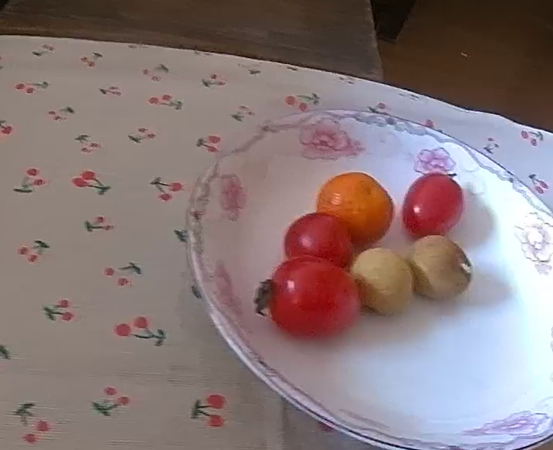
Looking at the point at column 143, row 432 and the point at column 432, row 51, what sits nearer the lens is the point at column 143, row 432.
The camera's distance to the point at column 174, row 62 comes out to 345 millimeters.
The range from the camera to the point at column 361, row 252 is 232 millimeters.
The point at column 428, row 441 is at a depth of 172 millimeters.
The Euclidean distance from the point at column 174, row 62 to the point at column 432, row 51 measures 750 millimeters.
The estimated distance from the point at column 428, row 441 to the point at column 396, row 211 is 131 millimeters.
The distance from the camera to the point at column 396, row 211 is 278 millimeters.
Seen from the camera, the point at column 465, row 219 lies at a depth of 284 millimeters.
